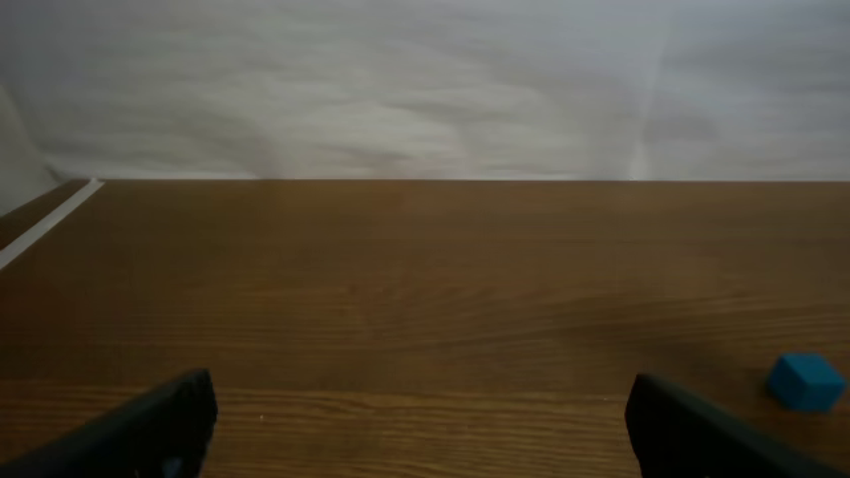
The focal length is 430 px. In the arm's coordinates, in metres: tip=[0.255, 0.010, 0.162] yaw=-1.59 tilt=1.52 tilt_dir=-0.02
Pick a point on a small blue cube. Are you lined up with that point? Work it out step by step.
Small blue cube: pixel (806, 384)
Going straight down, the gripper lands: below the picture
Error right in the picture ≈ 0.242 m
Error up in the picture ≈ 0.144 m
Picture right, in the arm's axes = (cos(yaw), sin(yaw)) = (cos(-1.59), sin(-1.59)) = (-0.019, -1.000)
Picture up, in the arm's axes = (-sin(yaw), cos(yaw)) = (1.000, -0.019)
Move = error right × picture right + error up × picture up = 0.242 × (-0.019, -1.000) + 0.144 × (1.000, -0.019) = (0.139, -0.245) m
Target = tip + move = (0.255, 0.010) + (0.139, -0.245) = (0.394, -0.235) m
Length of the move = √(0.139² + (-0.245)²) = 0.282 m
Lined up (within 0.02 m)? 0.282 ≥ 0.02, so no
